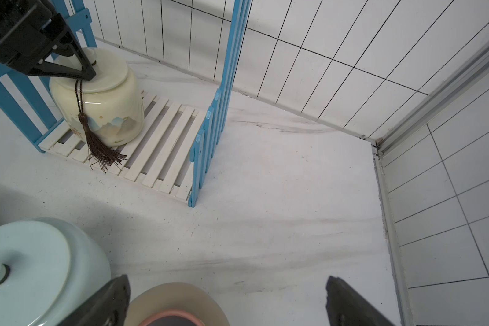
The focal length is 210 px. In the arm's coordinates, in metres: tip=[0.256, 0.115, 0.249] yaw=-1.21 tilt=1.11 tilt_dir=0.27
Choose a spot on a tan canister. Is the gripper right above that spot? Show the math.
Tan canister: pixel (177, 294)
Going straight down, the gripper lands at: (205, 312)
Error right in the image: about -0.027 m
Error up in the image: about 0.012 m
Image right, in the arm's axes = (cos(yaw), sin(yaw)) = (cos(-1.21), sin(-1.21)) = (0.353, -0.936)
Image up, in the arm's axes = (-sin(yaw), cos(yaw)) = (0.936, 0.353)
Move = error right * image right + error up * image up = -0.027 * (0.353, -0.936) + 0.012 * (0.936, 0.353) = (0.002, 0.030) m
Target = tip + move = (0.256, 0.115) + (0.002, 0.030) = (0.258, 0.145) m
Length of the move = sqrt(0.002^2 + 0.030^2) = 0.030 m
Lined up (within 0.02 m)? 0.030 >= 0.02, so no
